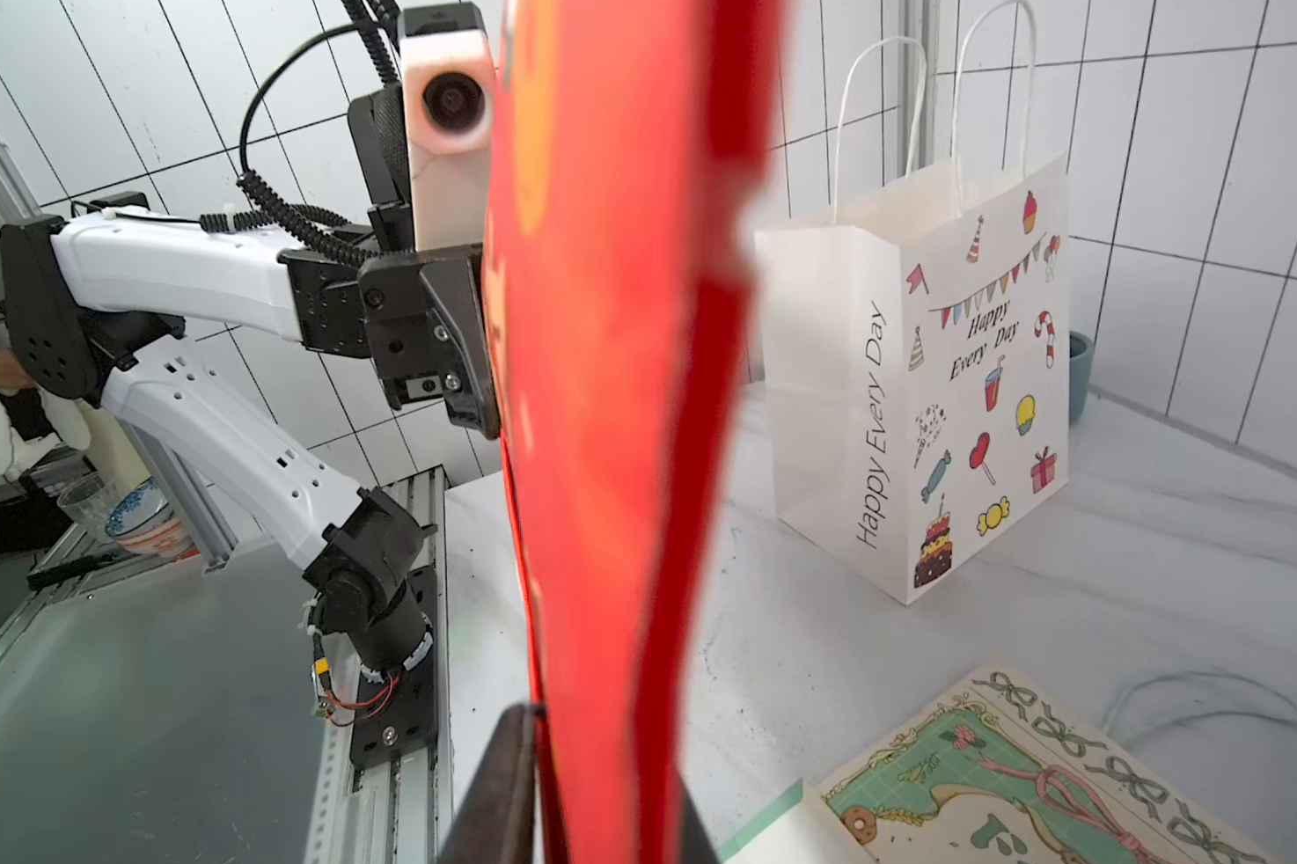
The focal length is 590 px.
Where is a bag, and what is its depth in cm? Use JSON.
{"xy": [914, 303], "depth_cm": 36.9}
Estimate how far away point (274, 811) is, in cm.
44.6
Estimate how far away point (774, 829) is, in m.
0.35
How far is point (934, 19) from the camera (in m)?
0.70
